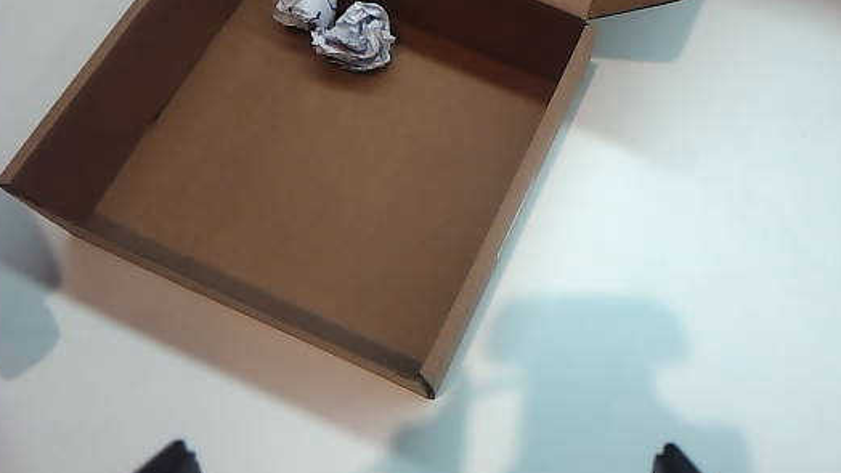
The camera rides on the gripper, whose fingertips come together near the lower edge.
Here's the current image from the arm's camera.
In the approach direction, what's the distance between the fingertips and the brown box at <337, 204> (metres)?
0.252
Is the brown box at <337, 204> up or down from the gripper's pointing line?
down
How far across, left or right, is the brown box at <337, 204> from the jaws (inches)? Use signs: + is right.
-3.1
